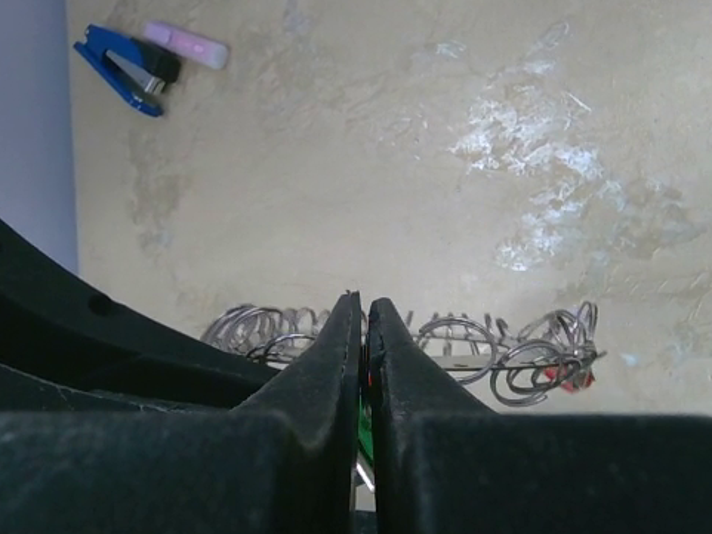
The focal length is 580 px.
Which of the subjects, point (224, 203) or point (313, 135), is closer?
point (313, 135)

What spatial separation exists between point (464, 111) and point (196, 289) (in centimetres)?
31.5

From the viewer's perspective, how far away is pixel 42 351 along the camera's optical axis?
0.496 ft

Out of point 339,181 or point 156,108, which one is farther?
point 156,108

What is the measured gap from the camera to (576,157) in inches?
14.94

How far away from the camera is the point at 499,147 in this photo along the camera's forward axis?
0.410 meters

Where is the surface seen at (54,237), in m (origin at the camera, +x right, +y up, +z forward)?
(-0.355, 0.035, 0.689)

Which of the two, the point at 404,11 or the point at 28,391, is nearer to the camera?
the point at 28,391

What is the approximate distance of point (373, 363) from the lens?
0.335ft

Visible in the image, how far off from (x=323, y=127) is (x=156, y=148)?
22.1 cm

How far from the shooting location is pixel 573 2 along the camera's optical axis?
0.381m

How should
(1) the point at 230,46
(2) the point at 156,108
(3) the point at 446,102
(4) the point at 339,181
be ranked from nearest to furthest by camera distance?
(3) the point at 446,102 → (4) the point at 339,181 → (1) the point at 230,46 → (2) the point at 156,108

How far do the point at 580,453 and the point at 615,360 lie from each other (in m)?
0.369

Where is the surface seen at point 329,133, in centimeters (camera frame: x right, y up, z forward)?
(-2.3, 11.3, 49.3)

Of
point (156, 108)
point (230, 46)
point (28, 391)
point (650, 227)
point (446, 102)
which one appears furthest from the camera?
point (156, 108)

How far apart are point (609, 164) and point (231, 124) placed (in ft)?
1.140

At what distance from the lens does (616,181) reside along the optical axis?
1.199ft

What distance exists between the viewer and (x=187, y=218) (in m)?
0.589

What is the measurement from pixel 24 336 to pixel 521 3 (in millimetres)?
381

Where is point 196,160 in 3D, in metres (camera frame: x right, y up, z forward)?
(-0.160, 0.107, 0.584)

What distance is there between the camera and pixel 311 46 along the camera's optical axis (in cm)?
50.5

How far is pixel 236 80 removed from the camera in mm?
555

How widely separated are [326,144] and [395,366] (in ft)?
1.365
